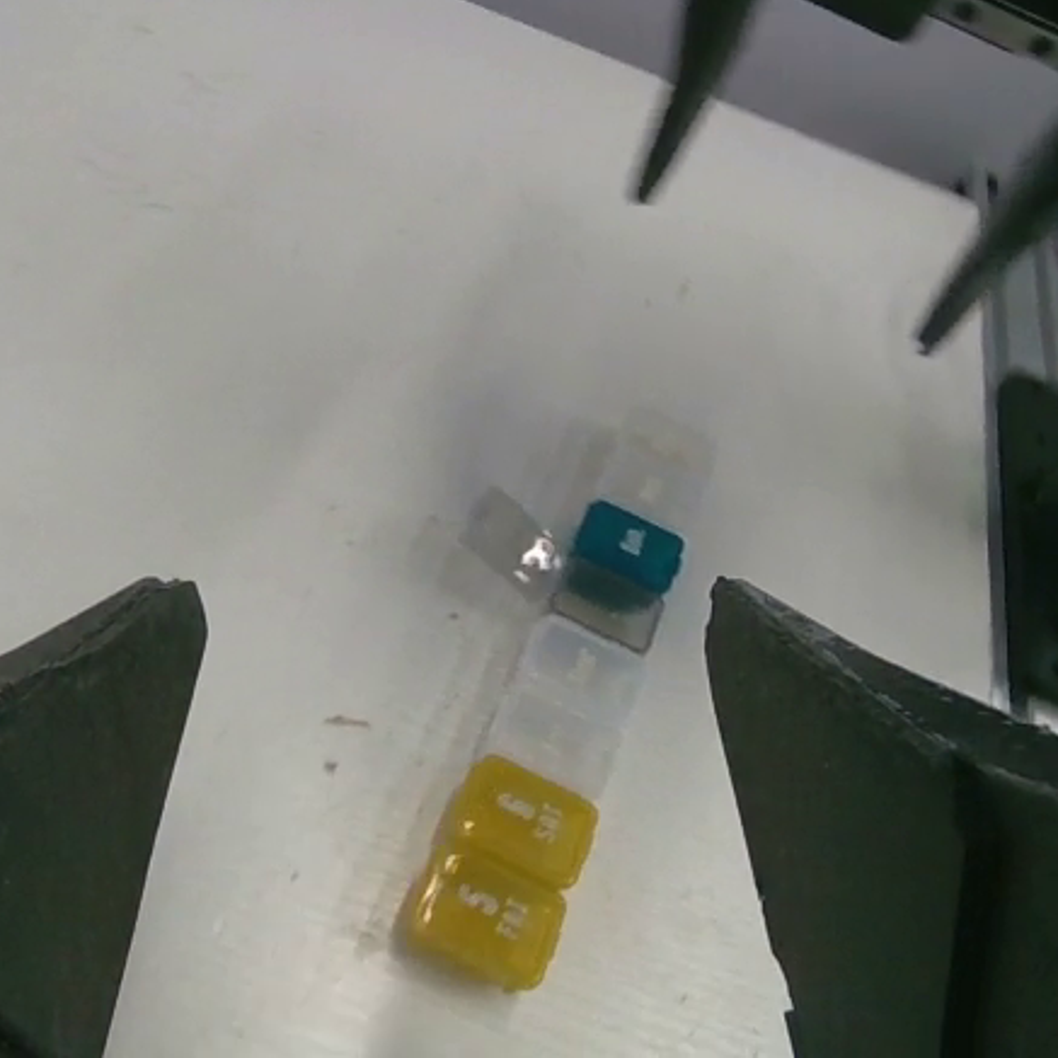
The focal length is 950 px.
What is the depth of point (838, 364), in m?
0.480
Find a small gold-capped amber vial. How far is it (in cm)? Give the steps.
Location: (475, 913)
Endpoints: (416, 884), (553, 952)
Size in the image = sqrt((553 - 416)^2 + (952 - 884)^2) = 153 px
Real size ≈ 4.2 cm
Depth = focal length * real size / size in the image = 950 * 4.2 / 153 = 26.1 cm
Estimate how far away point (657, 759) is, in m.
0.333
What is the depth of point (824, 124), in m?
0.647
